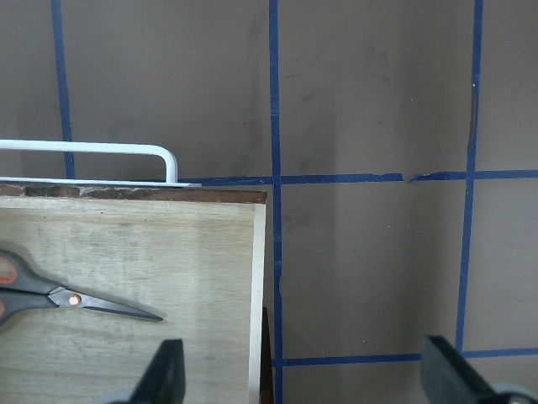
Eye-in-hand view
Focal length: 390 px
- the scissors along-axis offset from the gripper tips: 18 centimetres
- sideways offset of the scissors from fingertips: left by 23 centimetres
